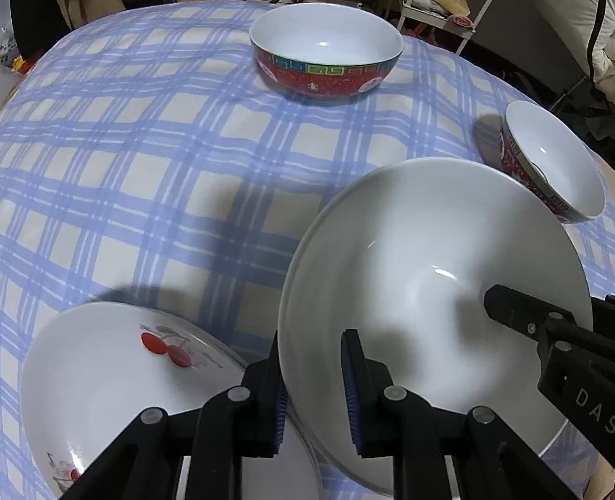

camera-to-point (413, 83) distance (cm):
20.7
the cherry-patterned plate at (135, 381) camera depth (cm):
12.7
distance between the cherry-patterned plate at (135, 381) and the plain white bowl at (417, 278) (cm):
16.5
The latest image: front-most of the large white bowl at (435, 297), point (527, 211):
point (527, 211)
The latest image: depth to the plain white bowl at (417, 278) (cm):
14.6
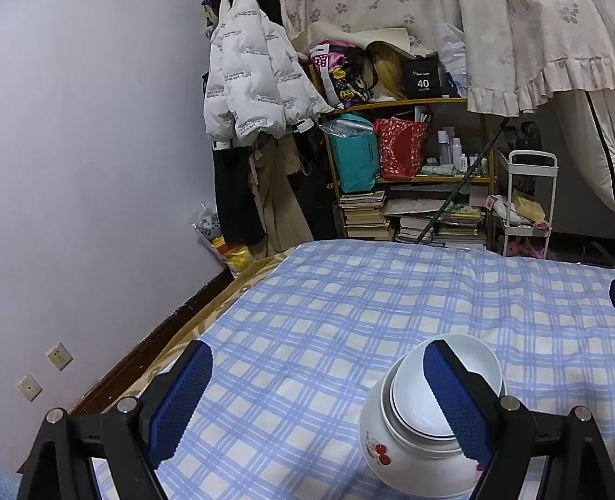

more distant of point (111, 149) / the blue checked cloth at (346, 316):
point (111, 149)
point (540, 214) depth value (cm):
77.3
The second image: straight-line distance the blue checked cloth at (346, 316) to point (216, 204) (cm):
95.0
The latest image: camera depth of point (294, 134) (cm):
125.1
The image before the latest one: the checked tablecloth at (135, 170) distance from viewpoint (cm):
16.2
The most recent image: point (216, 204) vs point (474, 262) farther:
point (216, 204)
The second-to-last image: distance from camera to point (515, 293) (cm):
11.5
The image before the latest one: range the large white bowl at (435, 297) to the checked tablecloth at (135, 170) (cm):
20.0
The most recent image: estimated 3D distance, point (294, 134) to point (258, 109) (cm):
41.2
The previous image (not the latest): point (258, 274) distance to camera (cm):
15.6
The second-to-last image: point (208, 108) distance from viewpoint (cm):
18.0
